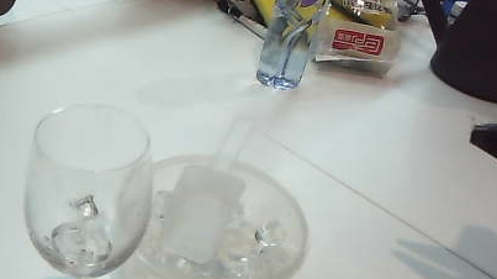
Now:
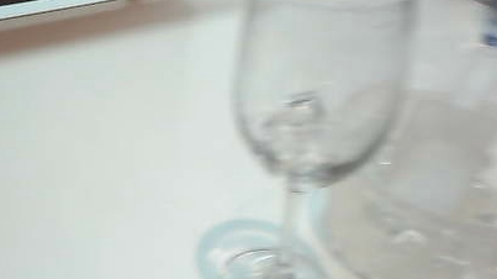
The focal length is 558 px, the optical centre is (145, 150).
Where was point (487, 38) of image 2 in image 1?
[259, 75]
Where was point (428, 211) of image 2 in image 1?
[192, 261]
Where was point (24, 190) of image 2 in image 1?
out of view
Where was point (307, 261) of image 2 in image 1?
out of view
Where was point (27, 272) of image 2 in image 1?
out of view
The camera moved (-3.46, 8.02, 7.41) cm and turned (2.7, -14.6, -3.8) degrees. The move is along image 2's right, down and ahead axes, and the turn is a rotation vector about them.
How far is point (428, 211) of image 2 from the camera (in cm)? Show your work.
Match in image 1: (192, 261)
Lens distortion: small
Without the rotation = (192, 261) rotated by (-2.7, 14.6, 3.8) degrees = (334, 304)
Parallax in x = 334 - 428 = -94 px
Pixels from centre = 334 - 145 = 189 px
Depth = (focal length × move right - pixels from centre × move ahead) / parallax = (558 × (-3.46) - 189 × 7.41) / (-94) = (-1930.68 - 1400.49) / (-94) = -3331.17 / (-94) = 35.4 cm
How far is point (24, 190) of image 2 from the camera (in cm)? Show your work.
Match in image 1: out of view, so can't triangulate
Estimated depth ≈ 43.4 cm
